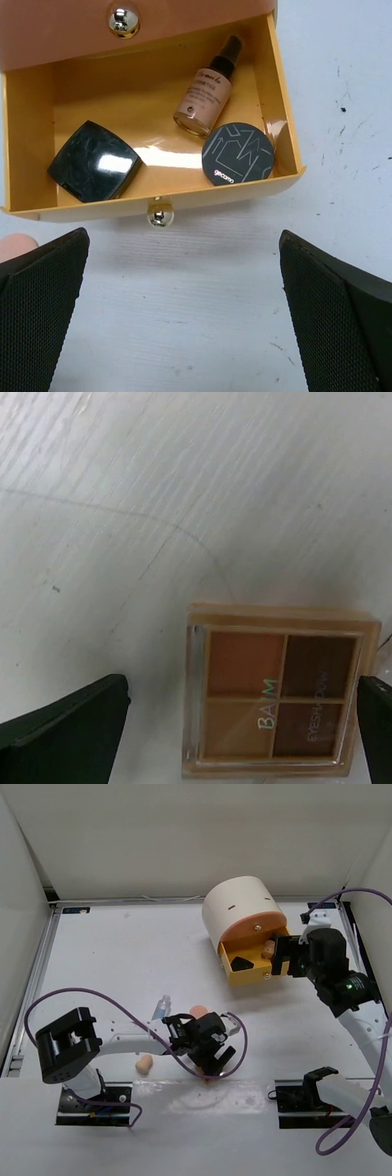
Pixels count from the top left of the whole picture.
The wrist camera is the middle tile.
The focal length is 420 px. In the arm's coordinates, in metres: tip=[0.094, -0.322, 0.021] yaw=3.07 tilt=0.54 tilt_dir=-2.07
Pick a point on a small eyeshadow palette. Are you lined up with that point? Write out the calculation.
Small eyeshadow palette: at (274, 692)
Where the gripper would land: (239, 683)
Offset right in the image ≈ 0.013 m
Offset up in the image ≈ -0.004 m
Image right, in the arm's axes = (cos(yaw), sin(yaw)) = (cos(3.07), sin(3.07)) = (-0.997, 0.072)
Image up, in the arm's axes = (-sin(yaw), cos(yaw)) = (-0.072, -0.997)
Move = offset right × image right + offset up × image up = 0.013 × (-0.997, 0.072) + (-0.004) × (-0.072, -0.997) = (-0.013, 0.005) m
Target = tip + move = (0.094, -0.322) + (-0.013, 0.005) = (0.081, -0.317) m
Length of the move = √((-0.013)² + 0.005²) = 0.014 m
Lined up (within 0.02 m)? 0.014 < 0.02, so yes
